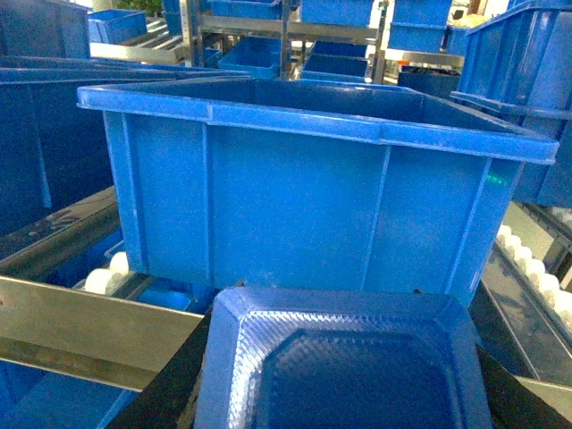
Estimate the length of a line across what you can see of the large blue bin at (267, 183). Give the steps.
True span ≈ 30.3 cm
Opposite edges: (113, 173), (509, 201)
Span in the image = √((509 - 113)² + (201 - 173)²) = 397 px
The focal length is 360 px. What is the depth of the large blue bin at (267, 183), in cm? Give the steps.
Distance from the camera = focal length · true span / span in the image = 360 · 30.3 / 397 = 27.5 cm
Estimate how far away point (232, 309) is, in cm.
6.6
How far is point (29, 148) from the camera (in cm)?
38.4
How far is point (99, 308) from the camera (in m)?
0.27
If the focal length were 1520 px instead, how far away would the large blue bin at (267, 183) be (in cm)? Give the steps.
Distance from the camera = focal length · true span / span in the image = 1520 · 30.3 / 397 = 116.0 cm
